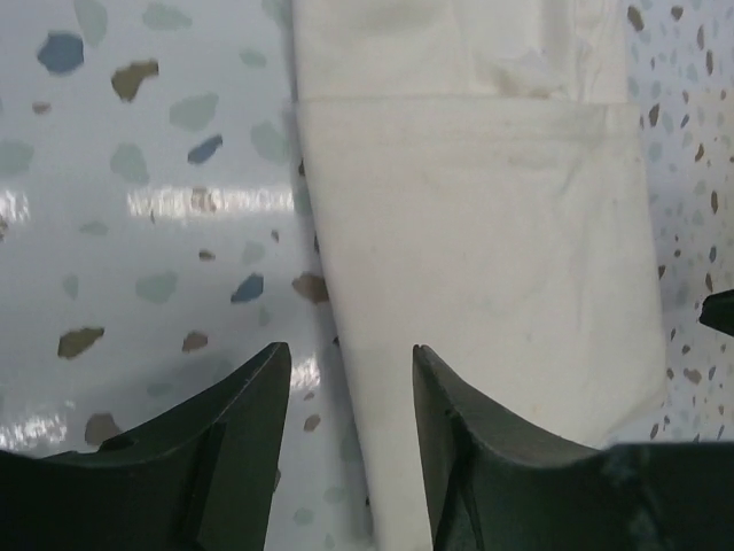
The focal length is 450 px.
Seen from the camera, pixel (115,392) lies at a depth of 16 cm.
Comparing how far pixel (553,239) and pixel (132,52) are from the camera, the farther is pixel (553,239).
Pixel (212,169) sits 18 cm from the camera.
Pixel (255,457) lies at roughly 10 cm from the camera.
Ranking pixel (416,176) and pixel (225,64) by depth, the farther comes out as pixel (416,176).
